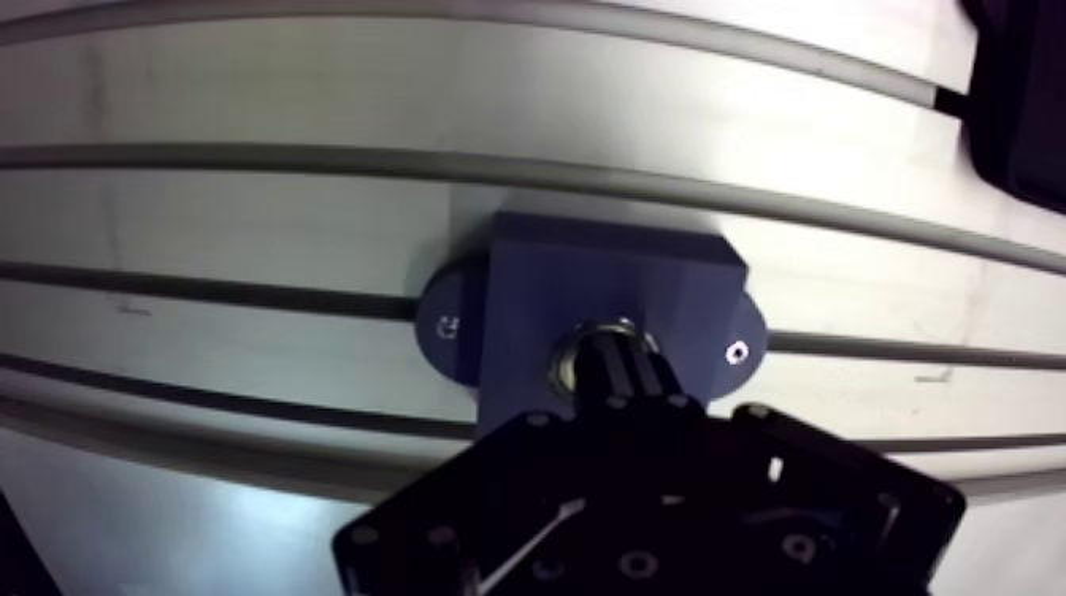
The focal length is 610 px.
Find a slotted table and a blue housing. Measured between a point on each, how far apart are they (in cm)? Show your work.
Slotted table: at (238, 222), depth ≈ 18.8 cm
Blue housing: at (611, 267), depth ≈ 16.9 cm
Gap in the image plane ≈ 12.0 cm
Depth gap = 18.8 - 16.9 = 1.9 cm
Total distance = √(gap in the image plane² + depth gap²) = √(12.0² + 1.9²) = 12.1 cm
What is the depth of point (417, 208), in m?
0.186
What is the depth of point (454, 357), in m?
0.198
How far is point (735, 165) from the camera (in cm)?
17.7
